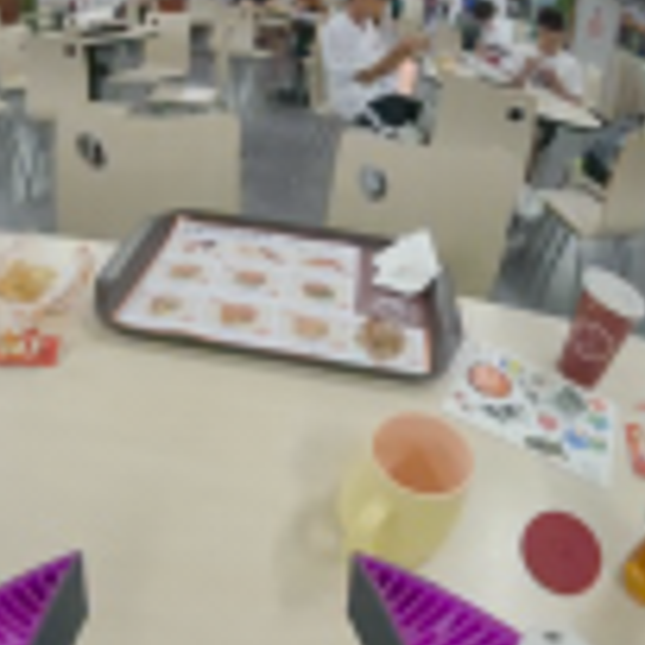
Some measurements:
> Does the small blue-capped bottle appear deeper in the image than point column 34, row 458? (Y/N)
Not in the image
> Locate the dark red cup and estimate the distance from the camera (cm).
column 591, row 331, 60 cm
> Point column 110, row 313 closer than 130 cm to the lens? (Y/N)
Y
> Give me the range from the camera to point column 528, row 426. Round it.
57 cm
